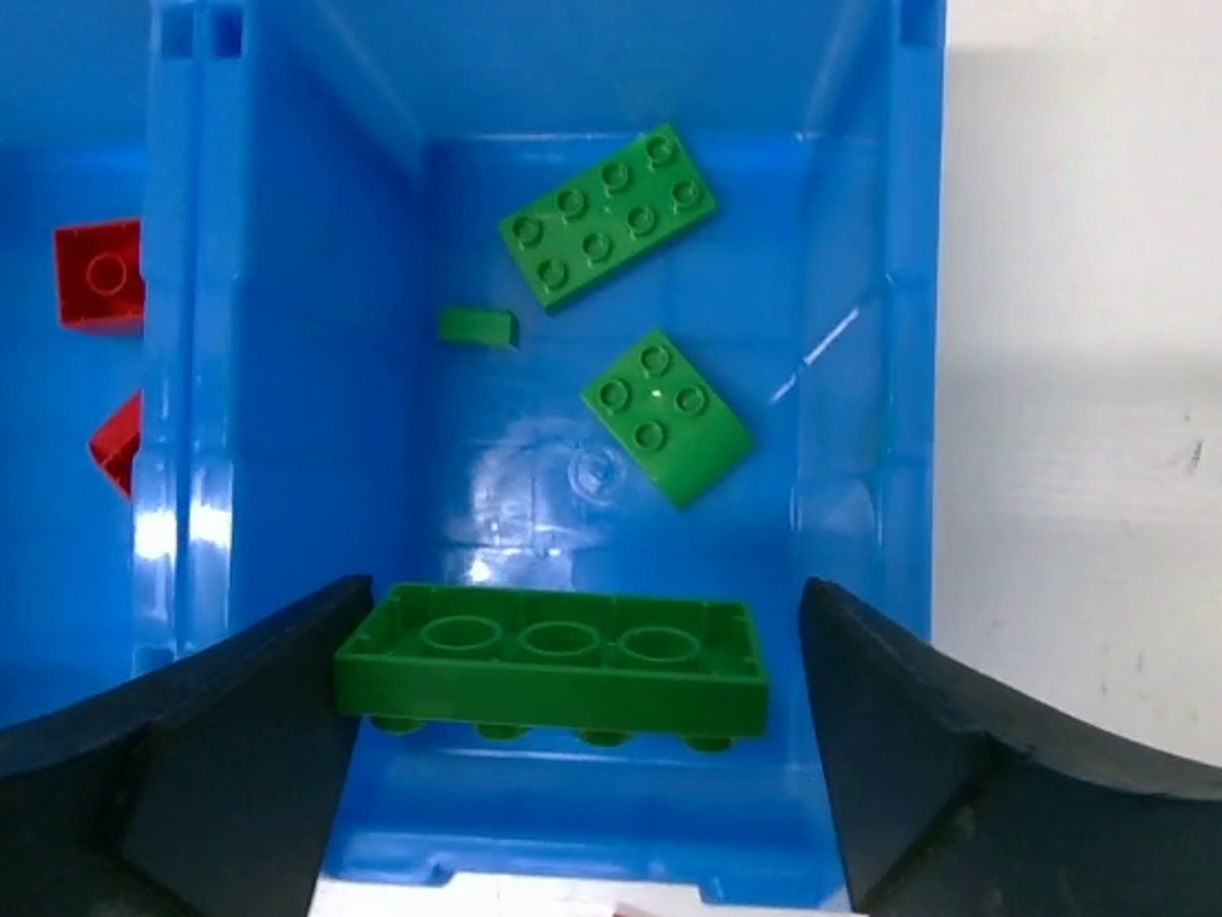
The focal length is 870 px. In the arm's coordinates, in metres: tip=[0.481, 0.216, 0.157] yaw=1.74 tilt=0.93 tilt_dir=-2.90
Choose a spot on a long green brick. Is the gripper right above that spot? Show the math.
Long green brick: at (553, 661)
Going straight down, the gripper lands at: (584, 600)
Gap right in the image ≈ 0.000 m
Gap up in the image ≈ -0.006 m
Image right, in the arm's axes = (cos(yaw), sin(yaw)) = (cos(1.74), sin(1.74)) = (-0.168, 0.986)
Image up, in the arm's axes = (-sin(yaw), cos(yaw)) = (-0.986, -0.168)
Move = gap right × image right + gap up × image up = 0.000 × (-0.168, 0.986) + (-0.006) × (-0.986, -0.168) = (0.006, 0.001) m
Target = tip + move = (0.481, 0.216) + (0.006, 0.001) = (0.487, 0.217) m
Distance to move = √(0.006² + 0.001²) = 0.006 m
Lined up (within 0.02 m)? 0.006 < 0.02, so yes
